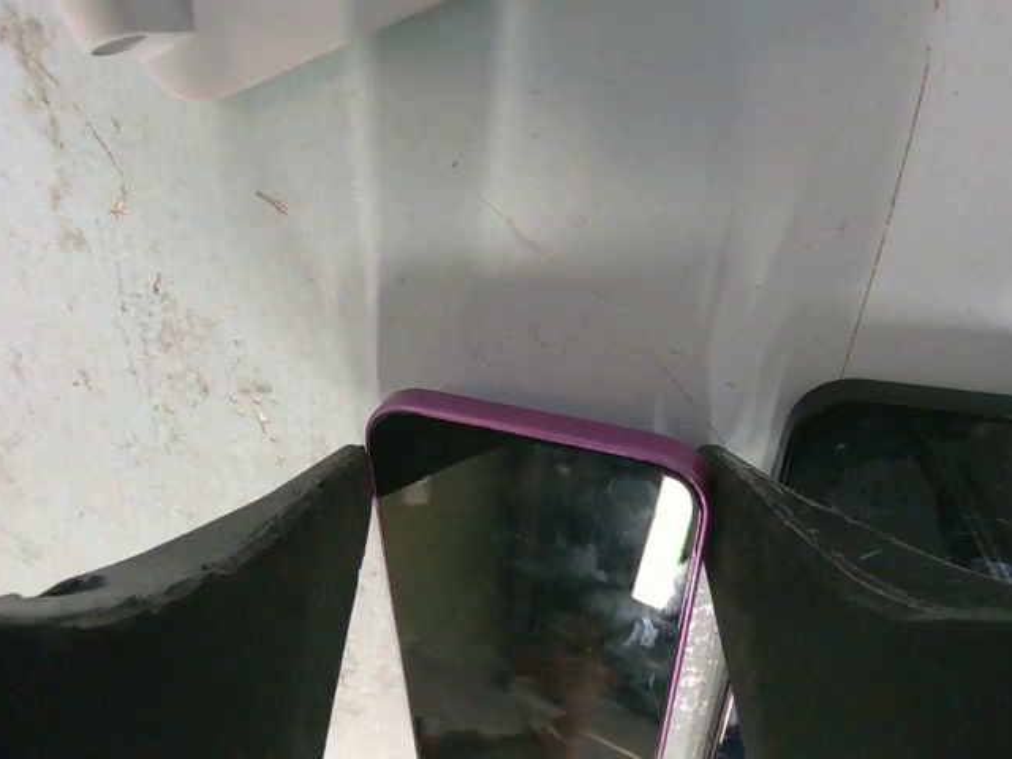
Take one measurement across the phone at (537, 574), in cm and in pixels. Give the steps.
Actual span ≈ 7.1 cm
Edges: (389, 574), (694, 574)
Span in the image = 694 − 389 = 305 px
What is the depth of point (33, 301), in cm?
16.2
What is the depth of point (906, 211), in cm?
12.0
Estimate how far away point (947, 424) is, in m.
0.129
